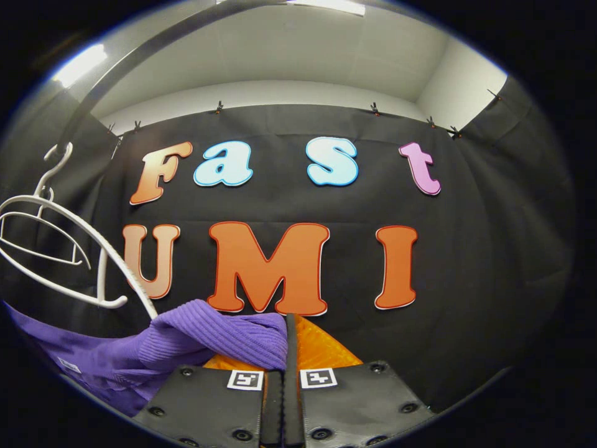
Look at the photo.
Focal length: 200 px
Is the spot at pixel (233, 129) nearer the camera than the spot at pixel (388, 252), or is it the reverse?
The spot at pixel (388, 252)
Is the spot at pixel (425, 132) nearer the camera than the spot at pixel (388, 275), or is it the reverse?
The spot at pixel (388, 275)
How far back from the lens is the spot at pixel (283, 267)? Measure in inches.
23.6 in
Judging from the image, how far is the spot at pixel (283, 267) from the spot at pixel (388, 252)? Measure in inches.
13.9 in
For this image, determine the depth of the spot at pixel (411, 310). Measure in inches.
22.2 in
